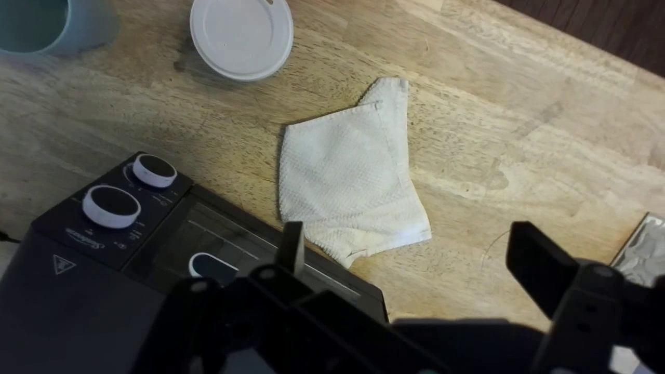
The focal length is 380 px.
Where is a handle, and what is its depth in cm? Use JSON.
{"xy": [210, 265], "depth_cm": 30.9}
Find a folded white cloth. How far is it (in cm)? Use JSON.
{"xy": [348, 166], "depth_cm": 48.6}
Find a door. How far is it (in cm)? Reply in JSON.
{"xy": [223, 226], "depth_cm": 43.3}
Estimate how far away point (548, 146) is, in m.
0.520
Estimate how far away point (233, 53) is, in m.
0.339
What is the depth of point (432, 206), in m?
0.530
